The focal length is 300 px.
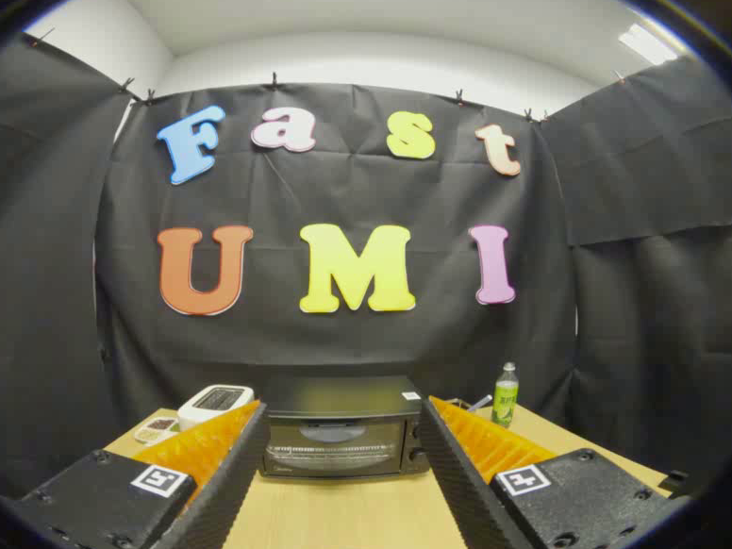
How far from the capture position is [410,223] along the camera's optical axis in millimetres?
1001

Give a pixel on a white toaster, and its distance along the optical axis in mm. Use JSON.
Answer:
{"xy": [215, 401], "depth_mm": 521}

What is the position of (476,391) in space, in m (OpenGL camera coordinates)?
(0.384, -0.451, -0.909)

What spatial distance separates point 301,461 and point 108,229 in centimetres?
95.9

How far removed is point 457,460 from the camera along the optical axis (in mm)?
84

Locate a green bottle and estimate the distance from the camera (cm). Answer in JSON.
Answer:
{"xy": [506, 395], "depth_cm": 63.0}

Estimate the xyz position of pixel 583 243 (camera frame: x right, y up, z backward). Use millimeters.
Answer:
(895, 154, -1000)

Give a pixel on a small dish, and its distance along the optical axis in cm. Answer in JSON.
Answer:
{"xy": [156, 428], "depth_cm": 52.5}

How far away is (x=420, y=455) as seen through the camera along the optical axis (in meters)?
0.43

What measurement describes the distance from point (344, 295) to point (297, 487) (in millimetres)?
618

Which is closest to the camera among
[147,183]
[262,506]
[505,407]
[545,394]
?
[262,506]

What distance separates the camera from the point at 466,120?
113.5cm

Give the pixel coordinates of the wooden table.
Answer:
(348, 517)

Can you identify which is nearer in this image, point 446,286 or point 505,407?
point 505,407

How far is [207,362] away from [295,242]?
0.49 meters

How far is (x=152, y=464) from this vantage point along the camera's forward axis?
5.7cm

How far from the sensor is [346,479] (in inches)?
17.93

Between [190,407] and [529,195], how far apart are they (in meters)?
1.36

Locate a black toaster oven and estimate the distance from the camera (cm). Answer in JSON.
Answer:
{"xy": [340, 427], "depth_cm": 43.7}

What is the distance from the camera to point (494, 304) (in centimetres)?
96.7

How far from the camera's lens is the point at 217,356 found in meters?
0.77
